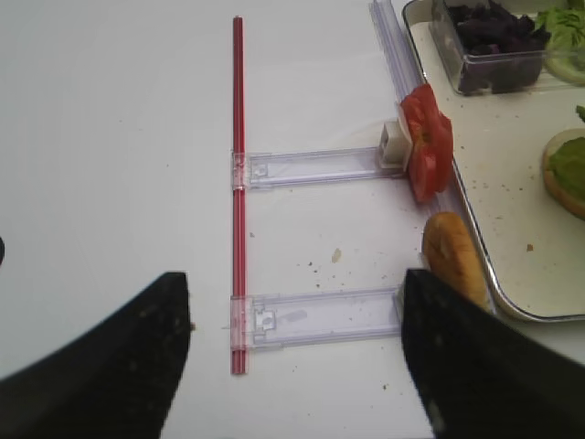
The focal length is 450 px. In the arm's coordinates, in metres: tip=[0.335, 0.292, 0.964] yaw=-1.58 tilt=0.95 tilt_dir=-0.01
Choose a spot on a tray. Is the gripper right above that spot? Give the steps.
Tray: pixel (511, 228)
Where the gripper would land: (293, 411)
Offset right in the image ≈ 0.166 m
Offset up in the image ≈ 0.124 m
Image right, in the arm's axes = (cos(yaw), sin(yaw)) = (cos(-1.58), sin(-1.58)) = (-0.009, -1.000)
Image up, in the arm's axes = (-sin(yaw), cos(yaw)) = (1.000, -0.009)
Move = offset right × image right + offset up × image up = 0.166 × (-0.009, -1.000) + 0.124 × (1.000, -0.009) = (0.123, -0.167) m
Target = tip + move = (0.335, 0.292) + (0.123, -0.167) = (0.458, 0.125) m
Distance to move = √(0.123² + (-0.167)²) = 0.207 m
Lined up (within 0.02 m)? 0.207 ≥ 0.02, so no
